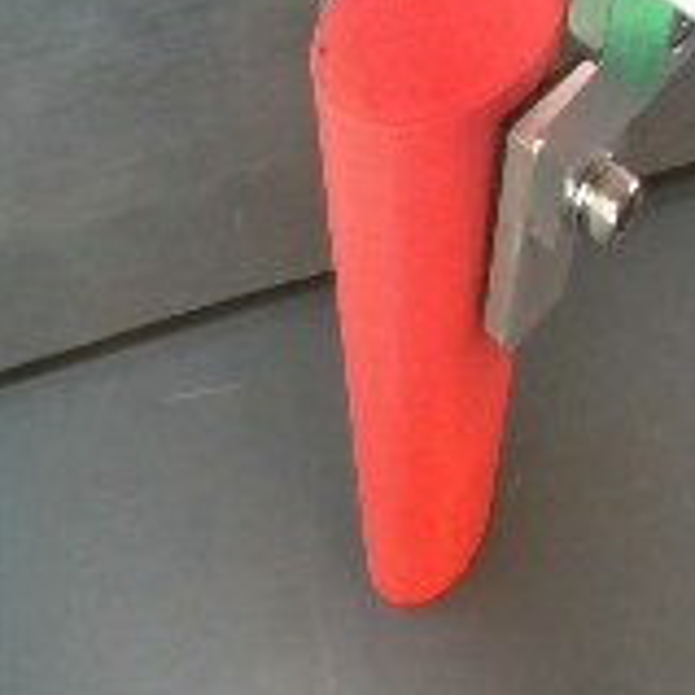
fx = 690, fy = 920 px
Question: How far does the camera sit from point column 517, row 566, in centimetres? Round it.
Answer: The camera is 22 cm from point column 517, row 566.

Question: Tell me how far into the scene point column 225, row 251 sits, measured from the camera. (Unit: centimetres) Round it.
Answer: 28 cm, roughly.

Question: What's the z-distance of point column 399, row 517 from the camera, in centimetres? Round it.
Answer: Around 18 cm.

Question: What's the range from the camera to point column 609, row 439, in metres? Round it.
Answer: Roughly 0.24 m.

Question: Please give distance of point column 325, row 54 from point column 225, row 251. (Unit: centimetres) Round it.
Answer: Looks like 17 cm.

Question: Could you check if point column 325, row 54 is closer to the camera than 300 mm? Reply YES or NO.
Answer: YES

